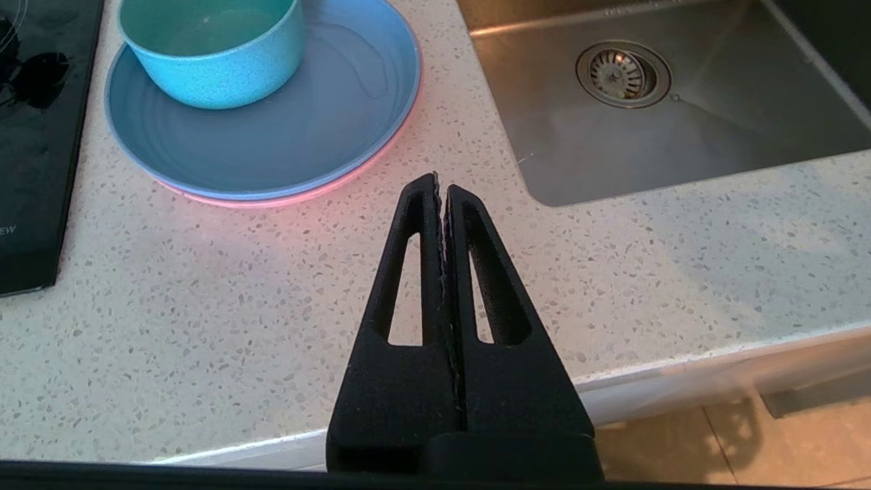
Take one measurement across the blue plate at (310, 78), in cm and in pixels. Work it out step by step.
Actual span ~ 19.7 cm
Edge pixels: (129, 155), (414, 35)
Span in pixels = sqrt((414 - 129)**2 + (155 - 35)**2) = 309 px
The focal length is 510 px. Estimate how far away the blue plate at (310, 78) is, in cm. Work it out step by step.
Depth = focal length * actual span / span in pixels = 510 * 19.7 / 309 = 32.5 cm
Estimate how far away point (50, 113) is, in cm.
36.4
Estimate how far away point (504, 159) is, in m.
0.32
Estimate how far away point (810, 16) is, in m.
0.64
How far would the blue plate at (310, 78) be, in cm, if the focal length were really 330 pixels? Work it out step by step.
Depth = focal length * actual span / span in pixels = 330 * 19.7 / 309 = 21.0 cm
